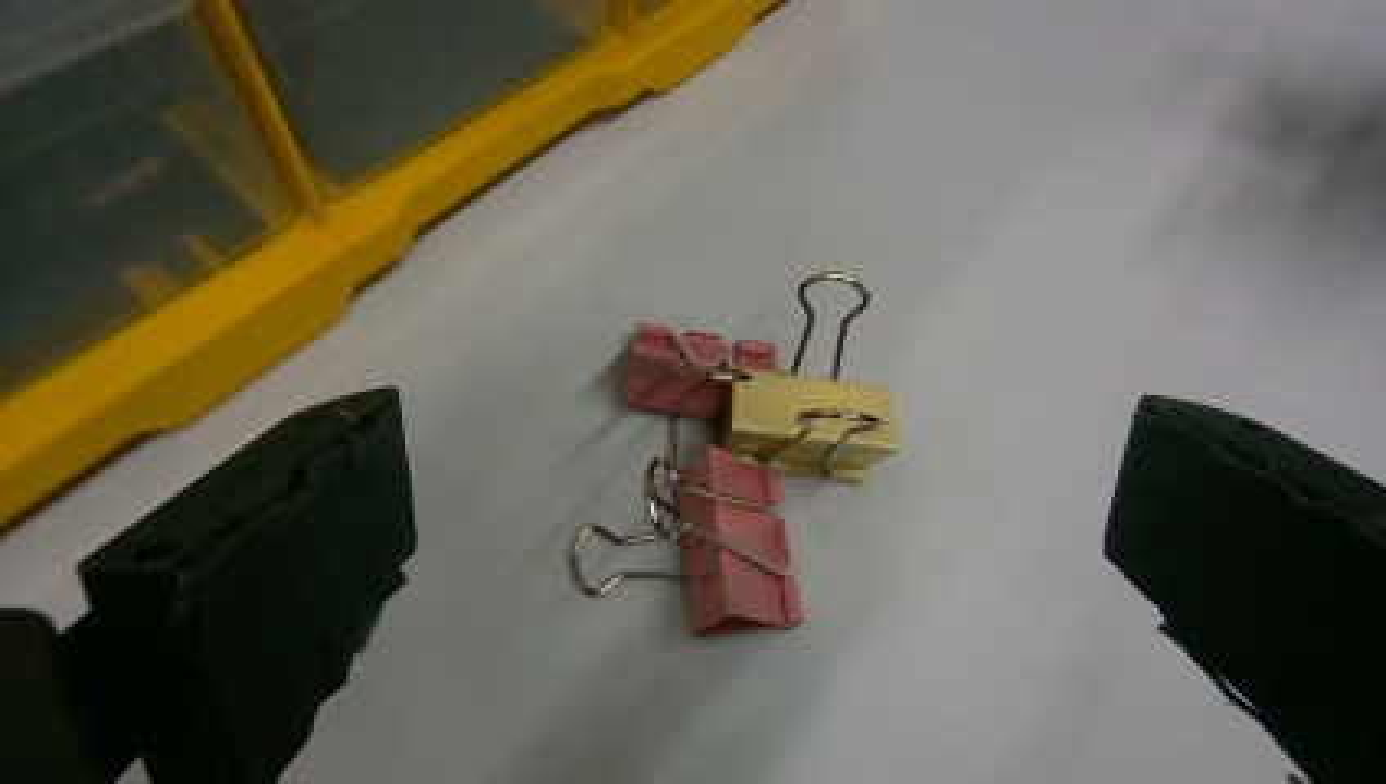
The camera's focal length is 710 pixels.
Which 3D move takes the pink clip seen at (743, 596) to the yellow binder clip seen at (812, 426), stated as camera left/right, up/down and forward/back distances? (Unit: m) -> 0.017 meters to the right, 0.039 meters up, 0.008 meters forward
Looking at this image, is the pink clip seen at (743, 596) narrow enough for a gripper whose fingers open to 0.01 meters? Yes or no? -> no
